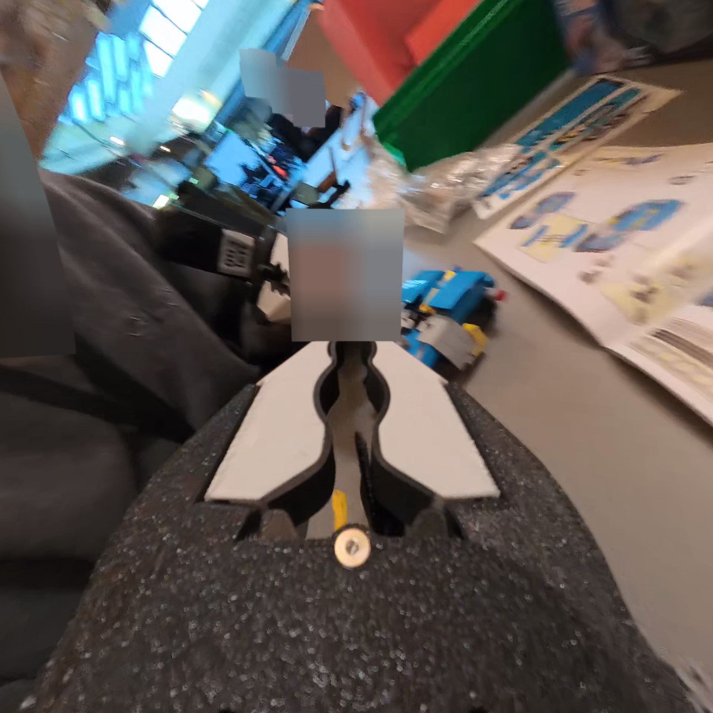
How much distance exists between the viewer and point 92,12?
3058 millimetres

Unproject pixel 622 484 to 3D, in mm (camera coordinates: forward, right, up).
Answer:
(142, 126, -61)

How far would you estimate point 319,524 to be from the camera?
0.244m

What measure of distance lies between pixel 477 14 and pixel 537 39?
0.202 metres

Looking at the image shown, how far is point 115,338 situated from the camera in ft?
0.879

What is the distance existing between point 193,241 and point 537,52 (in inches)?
18.67

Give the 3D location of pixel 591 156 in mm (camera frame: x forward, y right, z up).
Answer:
(271, 212, 181)

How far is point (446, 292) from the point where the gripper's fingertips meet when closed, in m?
0.096

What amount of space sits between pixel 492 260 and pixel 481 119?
0.270 meters

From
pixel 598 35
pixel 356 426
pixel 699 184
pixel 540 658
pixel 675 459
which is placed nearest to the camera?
pixel 540 658

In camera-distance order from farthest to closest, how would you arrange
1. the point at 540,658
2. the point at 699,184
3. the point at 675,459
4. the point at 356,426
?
1. the point at 356,426
2. the point at 699,184
3. the point at 675,459
4. the point at 540,658

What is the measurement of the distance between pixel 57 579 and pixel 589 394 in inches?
13.77

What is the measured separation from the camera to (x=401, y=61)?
1.715 feet

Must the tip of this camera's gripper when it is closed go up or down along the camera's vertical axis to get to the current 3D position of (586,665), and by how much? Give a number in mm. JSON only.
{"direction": "down", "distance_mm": 56}

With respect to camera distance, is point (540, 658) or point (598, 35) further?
point (598, 35)

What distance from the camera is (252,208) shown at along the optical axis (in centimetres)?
298.9

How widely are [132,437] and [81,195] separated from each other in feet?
0.855

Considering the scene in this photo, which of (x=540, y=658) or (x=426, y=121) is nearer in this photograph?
(x=540, y=658)

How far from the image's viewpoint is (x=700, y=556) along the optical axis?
11.6cm

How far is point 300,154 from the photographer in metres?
2.837

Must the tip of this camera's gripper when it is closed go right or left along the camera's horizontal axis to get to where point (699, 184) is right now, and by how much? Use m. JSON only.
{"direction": "right", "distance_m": 0.201}

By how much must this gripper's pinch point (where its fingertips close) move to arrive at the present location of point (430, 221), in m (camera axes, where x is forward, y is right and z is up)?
(0.209, 0.091, 0.148)

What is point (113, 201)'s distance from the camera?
0.332 metres

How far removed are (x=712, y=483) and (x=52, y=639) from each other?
1.175 ft

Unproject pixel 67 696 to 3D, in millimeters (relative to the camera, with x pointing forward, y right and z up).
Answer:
(38, -36, -43)

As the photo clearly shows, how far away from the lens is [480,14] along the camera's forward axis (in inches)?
18.91

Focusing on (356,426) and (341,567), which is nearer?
(341,567)
